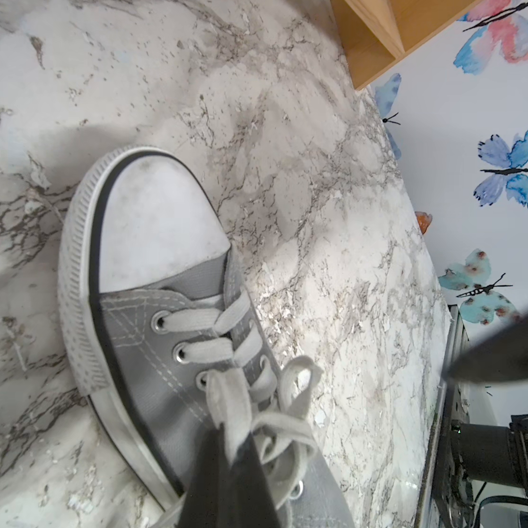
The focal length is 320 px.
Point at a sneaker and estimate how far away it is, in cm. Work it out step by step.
Location: (177, 370)
Opposite edges: (105, 430), (261, 329)
Size in the image = √((261 - 105)² + (430 - 329)²) = 186 px
Physical size ≈ 7.6 cm
Depth = focal length · physical size / size in the image = 320 · 7.6 / 186 = 13.1 cm
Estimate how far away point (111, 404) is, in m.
0.122
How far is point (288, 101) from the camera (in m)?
0.325
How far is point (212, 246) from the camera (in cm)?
14.5
